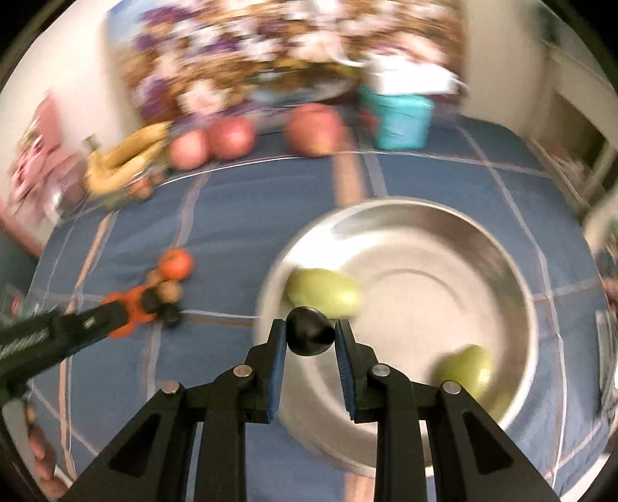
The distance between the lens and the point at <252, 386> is 7.1 cm.
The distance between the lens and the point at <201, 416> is 6.1 cm.
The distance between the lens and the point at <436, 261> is 20.4 cm.
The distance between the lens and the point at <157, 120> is 31.3 cm.
